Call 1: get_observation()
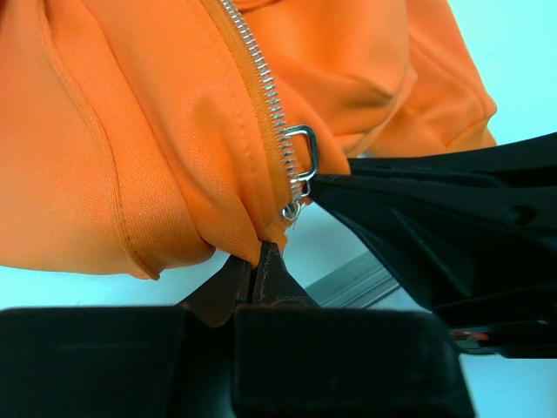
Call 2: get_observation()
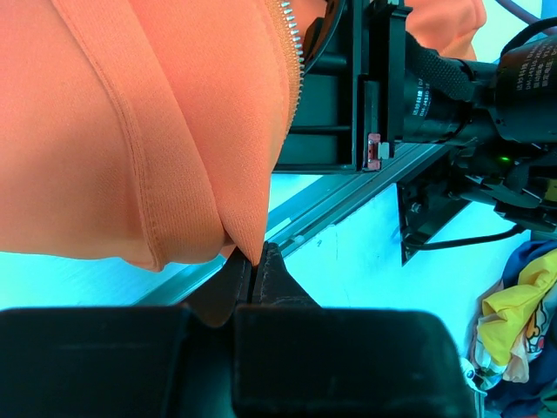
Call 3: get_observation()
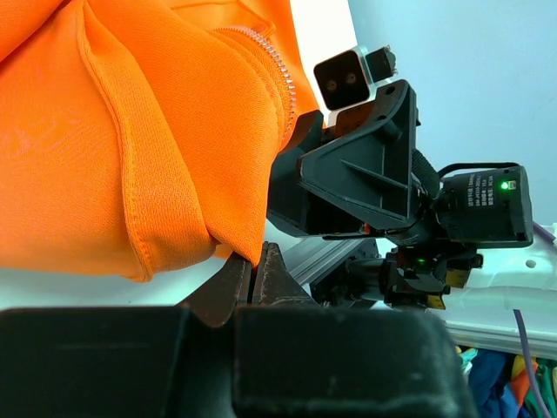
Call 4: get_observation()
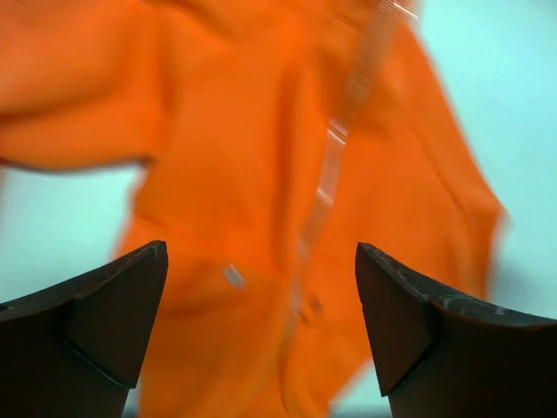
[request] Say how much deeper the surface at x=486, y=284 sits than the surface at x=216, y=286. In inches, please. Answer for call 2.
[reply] Roughly 19.8 inches
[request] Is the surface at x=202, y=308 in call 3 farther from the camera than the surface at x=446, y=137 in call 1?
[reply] No
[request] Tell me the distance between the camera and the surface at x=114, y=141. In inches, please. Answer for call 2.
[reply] Roughly 4.4 inches
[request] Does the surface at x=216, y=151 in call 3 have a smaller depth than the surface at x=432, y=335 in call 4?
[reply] No
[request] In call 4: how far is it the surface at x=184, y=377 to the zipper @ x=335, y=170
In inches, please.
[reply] Roughly 10.6 inches
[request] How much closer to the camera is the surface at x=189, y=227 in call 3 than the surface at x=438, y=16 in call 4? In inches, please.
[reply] 13.3 inches
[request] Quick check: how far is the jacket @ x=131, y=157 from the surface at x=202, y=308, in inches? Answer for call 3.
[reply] Roughly 2.9 inches
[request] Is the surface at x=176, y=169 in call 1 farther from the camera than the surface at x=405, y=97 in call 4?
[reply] No
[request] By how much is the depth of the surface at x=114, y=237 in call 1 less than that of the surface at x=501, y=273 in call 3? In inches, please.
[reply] 7.7 inches
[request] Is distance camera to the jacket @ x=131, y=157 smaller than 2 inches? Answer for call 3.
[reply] No
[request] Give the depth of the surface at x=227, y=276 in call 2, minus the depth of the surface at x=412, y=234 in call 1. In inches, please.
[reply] -1.3 inches
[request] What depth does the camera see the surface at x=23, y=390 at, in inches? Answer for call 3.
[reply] Roughly 1.2 inches
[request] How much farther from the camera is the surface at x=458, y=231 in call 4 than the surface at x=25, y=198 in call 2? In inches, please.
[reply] 13.2 inches
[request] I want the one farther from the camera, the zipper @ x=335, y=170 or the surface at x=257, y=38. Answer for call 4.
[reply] The zipper @ x=335, y=170
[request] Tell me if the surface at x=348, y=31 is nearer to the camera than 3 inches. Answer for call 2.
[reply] No
